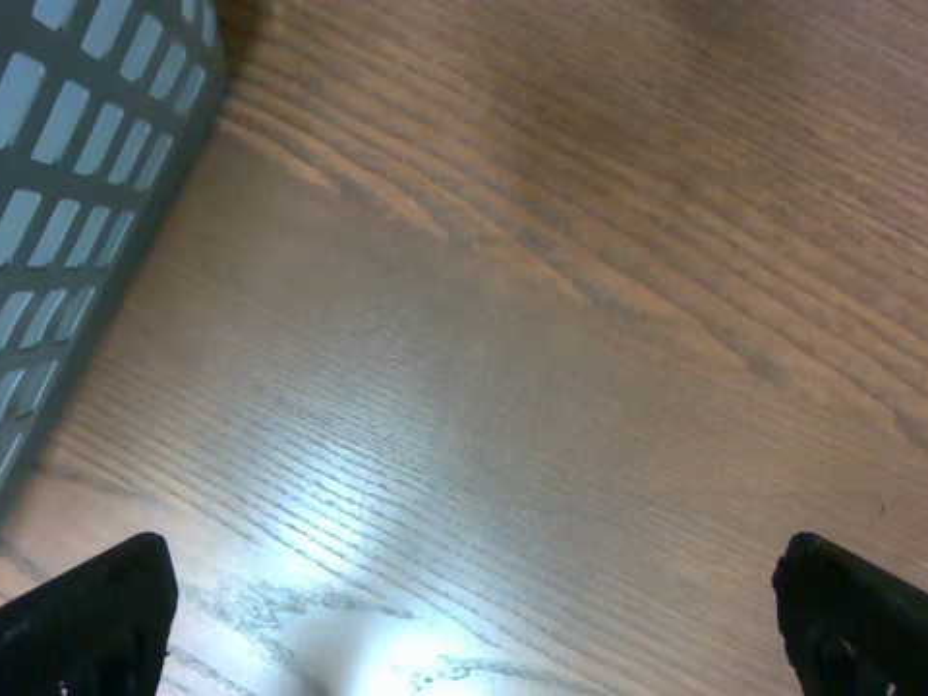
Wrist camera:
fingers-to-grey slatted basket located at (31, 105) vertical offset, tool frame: up: 2.2 inches
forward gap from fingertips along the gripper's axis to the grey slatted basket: 4.7 inches
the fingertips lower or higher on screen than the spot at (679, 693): higher
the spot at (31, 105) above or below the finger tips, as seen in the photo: above
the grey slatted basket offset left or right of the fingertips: left: 4.9 inches
